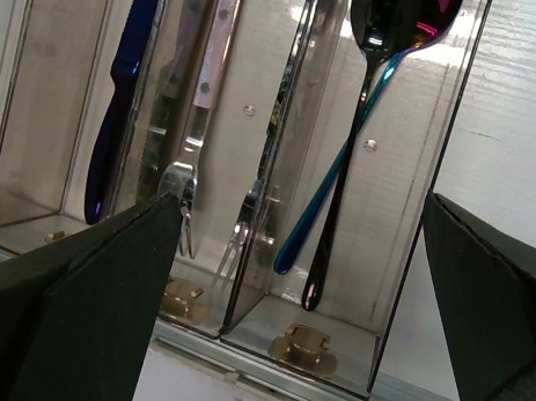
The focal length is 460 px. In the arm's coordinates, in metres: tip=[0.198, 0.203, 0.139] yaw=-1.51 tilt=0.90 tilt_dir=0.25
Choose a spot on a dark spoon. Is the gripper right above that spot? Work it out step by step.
Dark spoon: at (384, 5)
Where the gripper would land: (359, 180)
Gap right in the picture ≈ 0.018 m
Gap up in the picture ≈ 0.095 m
Picture right, in the arm's axes = (cos(yaw), sin(yaw)) = (cos(-1.51), sin(-1.51)) = (0.061, -0.998)
Picture up, in the arm's axes = (-sin(yaw), cos(yaw)) = (0.998, 0.061)
Move = gap right · picture right + gap up · picture up = 0.018 · (0.061, -0.998) + 0.095 · (0.998, 0.061) = (0.096, -0.012) m
New position = tip + move = (0.198, 0.203) + (0.096, -0.012) = (0.294, 0.191) m
Length of the move = √(0.096² + (-0.012)²) = 0.097 m
Lined up (within 0.02 m)? 0.097 ≥ 0.02, so no
